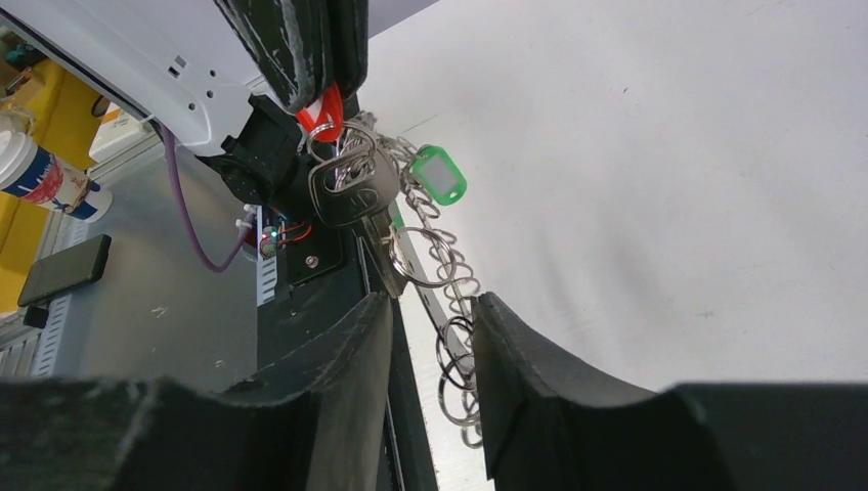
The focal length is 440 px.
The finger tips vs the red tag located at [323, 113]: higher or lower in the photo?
lower
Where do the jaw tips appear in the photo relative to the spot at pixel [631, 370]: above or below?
above
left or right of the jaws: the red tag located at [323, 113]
left
